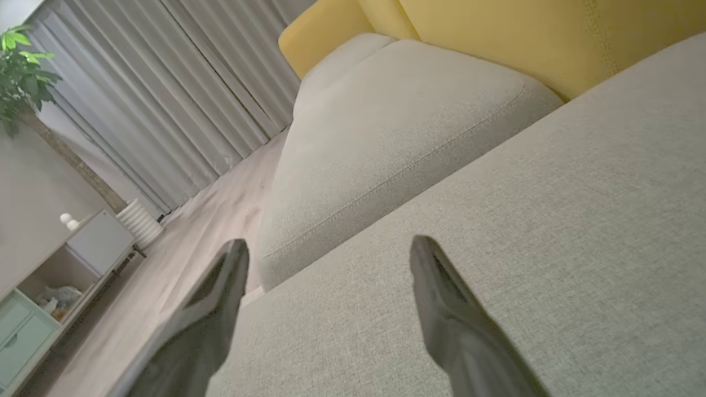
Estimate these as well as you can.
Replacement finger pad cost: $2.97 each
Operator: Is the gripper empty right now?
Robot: Yes, it's empty.
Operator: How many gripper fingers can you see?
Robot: Two.
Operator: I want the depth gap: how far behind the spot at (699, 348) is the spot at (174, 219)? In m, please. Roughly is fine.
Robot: Around 3.3 m, I think.
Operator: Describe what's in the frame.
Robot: A tilted view over a grey and yellow sofa, with gripper fingers in front and a low cabinet, a plant, a pale floor and grey curtains behind.
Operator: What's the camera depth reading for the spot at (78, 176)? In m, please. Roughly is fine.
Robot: Roughly 3.2 m.
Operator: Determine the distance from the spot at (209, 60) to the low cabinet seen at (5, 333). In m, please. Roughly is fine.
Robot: ~2.5 m
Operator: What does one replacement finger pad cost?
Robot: A replacement finger pad costs $2.97.
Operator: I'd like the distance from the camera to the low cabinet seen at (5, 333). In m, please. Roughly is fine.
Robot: 1.8 m, roughly.
